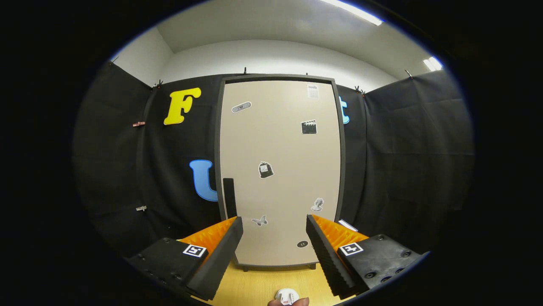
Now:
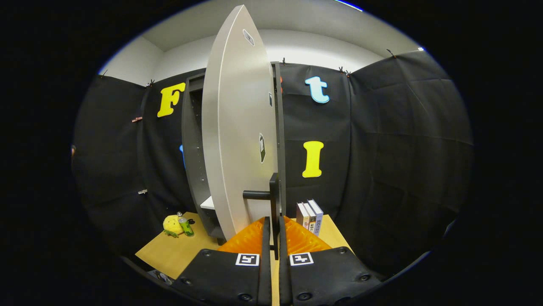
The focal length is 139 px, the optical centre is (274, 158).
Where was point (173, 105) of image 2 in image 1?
[184, 113]
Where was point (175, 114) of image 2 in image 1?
[186, 123]
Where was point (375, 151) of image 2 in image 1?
[390, 169]
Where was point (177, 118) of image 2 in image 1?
[189, 129]
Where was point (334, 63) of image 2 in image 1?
[350, 82]
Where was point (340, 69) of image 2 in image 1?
[356, 88]
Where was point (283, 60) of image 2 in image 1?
[305, 77]
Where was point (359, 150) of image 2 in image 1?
[374, 169]
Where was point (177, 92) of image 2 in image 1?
[190, 97]
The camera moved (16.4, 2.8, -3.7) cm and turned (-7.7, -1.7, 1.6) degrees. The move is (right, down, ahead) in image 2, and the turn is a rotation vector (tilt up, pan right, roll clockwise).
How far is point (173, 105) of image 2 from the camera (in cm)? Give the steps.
In image 1: (184, 113)
Lens distortion: too large to triangulate
Depth by eye ≈ 75.5 cm
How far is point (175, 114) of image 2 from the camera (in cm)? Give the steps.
In image 1: (186, 123)
Lens distortion: too large to triangulate
Depth by eye ≈ 76.9 cm
